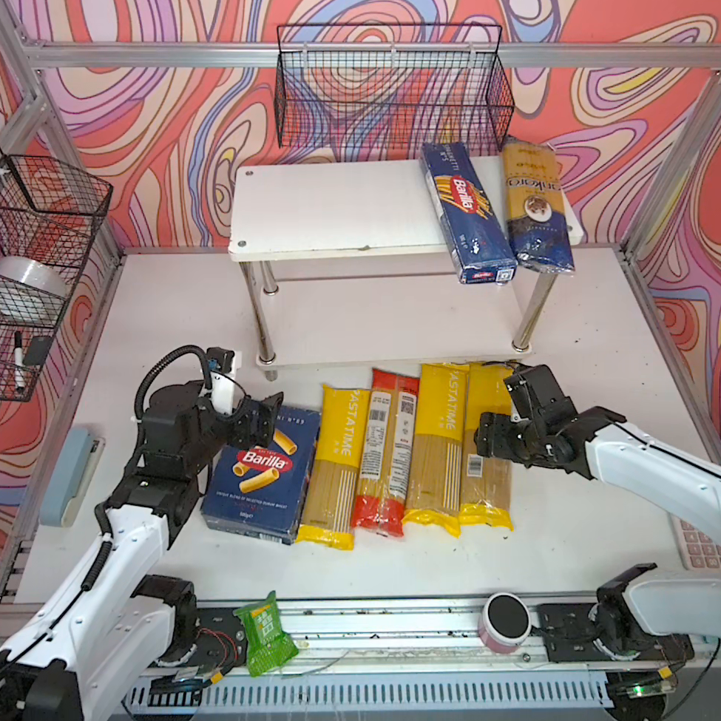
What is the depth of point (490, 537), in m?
0.842
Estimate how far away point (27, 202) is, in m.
0.897
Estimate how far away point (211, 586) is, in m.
0.821
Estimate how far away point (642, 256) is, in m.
1.262
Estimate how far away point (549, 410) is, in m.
0.707
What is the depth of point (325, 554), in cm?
81.9
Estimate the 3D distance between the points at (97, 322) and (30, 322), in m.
0.404
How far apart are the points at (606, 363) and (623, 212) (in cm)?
38.7
